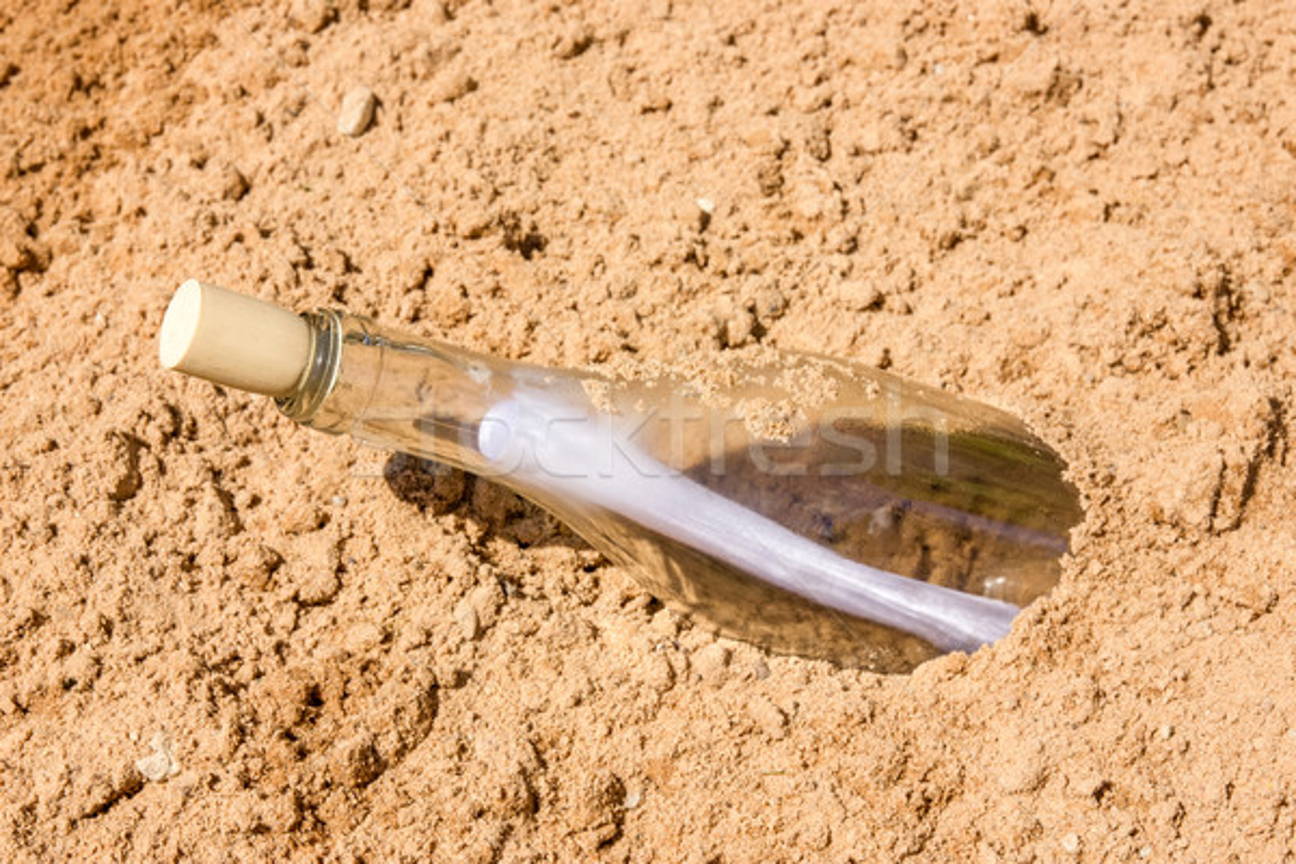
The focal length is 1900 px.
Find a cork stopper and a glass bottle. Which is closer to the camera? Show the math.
Cork stopper: pixel (234, 340), depth ~ 42.7 cm
Glass bottle: pixel (707, 476), depth ~ 48.8 cm
Compare the depths: 42.7 < 48.8
Closer: cork stopper
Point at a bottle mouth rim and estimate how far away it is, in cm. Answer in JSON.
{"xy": [316, 368], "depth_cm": 43.8}
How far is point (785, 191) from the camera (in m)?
0.559
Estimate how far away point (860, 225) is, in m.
0.556
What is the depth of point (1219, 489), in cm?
50.0
